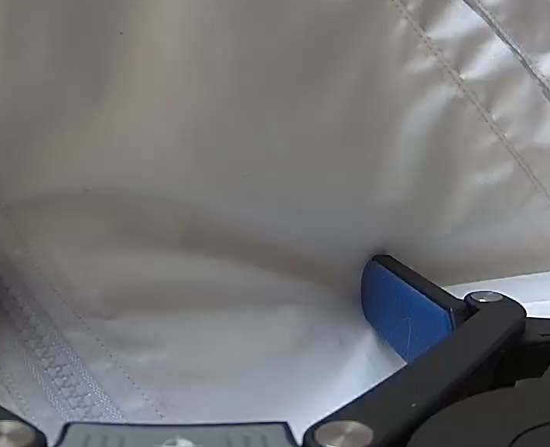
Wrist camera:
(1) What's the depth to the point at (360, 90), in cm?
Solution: 12.9 cm
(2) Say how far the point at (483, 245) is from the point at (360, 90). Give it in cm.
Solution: 5.1 cm
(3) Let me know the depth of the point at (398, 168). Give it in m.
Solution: 0.135 m
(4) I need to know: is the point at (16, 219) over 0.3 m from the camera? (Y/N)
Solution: N
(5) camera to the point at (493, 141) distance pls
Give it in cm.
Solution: 13.3 cm
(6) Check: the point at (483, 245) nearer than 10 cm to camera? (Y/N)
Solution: N
